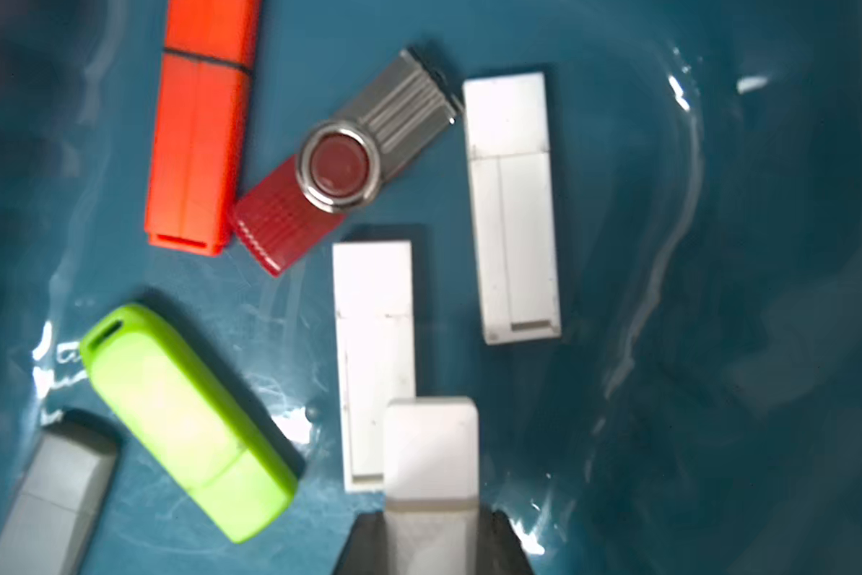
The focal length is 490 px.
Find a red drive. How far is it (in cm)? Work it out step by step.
Position in the image: (215, 3)
Edge pixels: (157, 105), (244, 116)
Apparent size = sqrt((244 - 157)**2 + (116 - 105)**2) = 88 px
Real size ~ 1.8 cm
Depth = focal length * real size / apparent size = 490 * 1.8 / 88 = 10.0 cm
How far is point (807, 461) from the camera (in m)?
0.077
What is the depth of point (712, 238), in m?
0.109
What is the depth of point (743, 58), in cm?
9.8
